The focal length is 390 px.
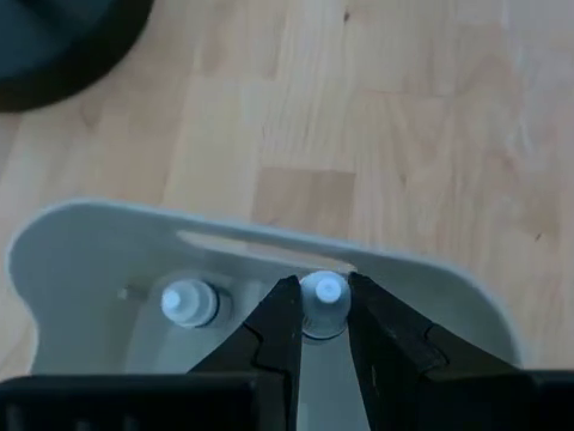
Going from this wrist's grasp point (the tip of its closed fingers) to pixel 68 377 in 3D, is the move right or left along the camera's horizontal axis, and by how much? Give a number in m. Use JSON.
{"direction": "left", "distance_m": 0.030}

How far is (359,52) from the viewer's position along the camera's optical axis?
0.20 meters

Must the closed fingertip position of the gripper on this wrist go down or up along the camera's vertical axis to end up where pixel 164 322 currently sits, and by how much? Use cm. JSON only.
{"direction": "down", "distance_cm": 2.6}

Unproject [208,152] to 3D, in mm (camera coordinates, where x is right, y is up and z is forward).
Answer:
(-39, 31, 192)

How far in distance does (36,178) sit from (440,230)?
20.1 cm

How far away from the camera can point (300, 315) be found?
0.09 metres

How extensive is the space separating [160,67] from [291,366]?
0.622 ft

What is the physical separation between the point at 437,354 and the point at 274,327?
29 millimetres

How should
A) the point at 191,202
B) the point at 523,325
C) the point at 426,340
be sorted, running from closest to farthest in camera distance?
the point at 426,340, the point at 523,325, the point at 191,202

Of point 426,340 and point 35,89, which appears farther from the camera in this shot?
point 35,89

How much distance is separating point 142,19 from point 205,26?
0.116 ft

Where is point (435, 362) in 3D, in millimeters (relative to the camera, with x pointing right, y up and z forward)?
(24, -23, 61)

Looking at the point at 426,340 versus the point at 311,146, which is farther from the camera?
the point at 311,146

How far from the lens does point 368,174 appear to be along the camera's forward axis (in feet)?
0.59

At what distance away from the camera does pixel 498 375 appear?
0.04m

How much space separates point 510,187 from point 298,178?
0.10 m

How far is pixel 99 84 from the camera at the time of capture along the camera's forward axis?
0.21 m

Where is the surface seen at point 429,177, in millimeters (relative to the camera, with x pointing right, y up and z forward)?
(65, 17, 178)

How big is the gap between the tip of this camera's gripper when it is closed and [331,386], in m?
0.06

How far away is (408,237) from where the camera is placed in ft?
0.56

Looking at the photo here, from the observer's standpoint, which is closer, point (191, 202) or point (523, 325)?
point (523, 325)

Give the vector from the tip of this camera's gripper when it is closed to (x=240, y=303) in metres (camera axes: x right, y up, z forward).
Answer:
(-0.029, -0.017, 0.054)

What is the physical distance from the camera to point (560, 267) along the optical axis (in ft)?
0.53

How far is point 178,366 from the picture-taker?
0.16 meters

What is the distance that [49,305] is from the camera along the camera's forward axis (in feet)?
0.38

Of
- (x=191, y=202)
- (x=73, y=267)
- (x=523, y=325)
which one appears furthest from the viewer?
(x=191, y=202)

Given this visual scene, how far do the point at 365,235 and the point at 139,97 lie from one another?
138 mm
